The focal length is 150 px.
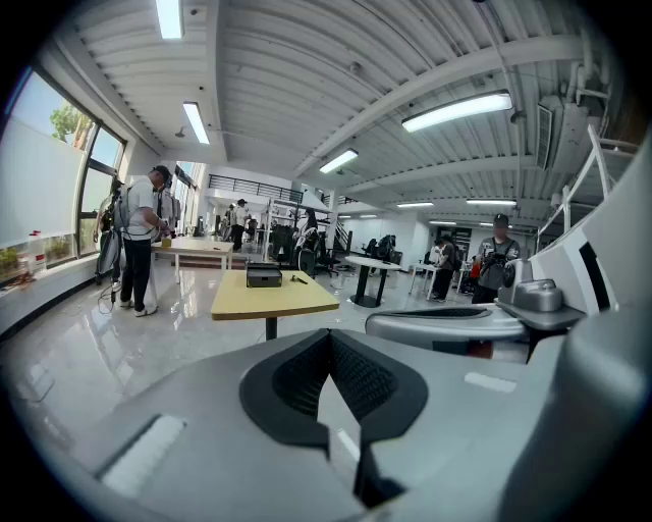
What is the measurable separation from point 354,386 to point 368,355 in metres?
0.030

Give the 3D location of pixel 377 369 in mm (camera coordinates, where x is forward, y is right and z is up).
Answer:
(68, 24, -58)

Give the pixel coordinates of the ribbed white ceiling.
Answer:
(305,82)

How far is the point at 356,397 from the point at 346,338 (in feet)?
0.132

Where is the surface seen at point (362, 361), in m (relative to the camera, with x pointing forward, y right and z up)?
(0.077, 0.017, -0.059)

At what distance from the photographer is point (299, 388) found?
75 mm

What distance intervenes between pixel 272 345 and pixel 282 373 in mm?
22

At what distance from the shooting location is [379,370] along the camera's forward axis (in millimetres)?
67

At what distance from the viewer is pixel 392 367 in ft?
0.212

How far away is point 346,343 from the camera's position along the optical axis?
9.2cm

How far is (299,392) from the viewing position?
0.075m

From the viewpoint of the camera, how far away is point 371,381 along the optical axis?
71 mm

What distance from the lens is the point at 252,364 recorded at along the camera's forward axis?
63 millimetres

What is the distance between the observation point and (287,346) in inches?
3.32

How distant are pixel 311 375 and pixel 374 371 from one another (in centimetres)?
4.5
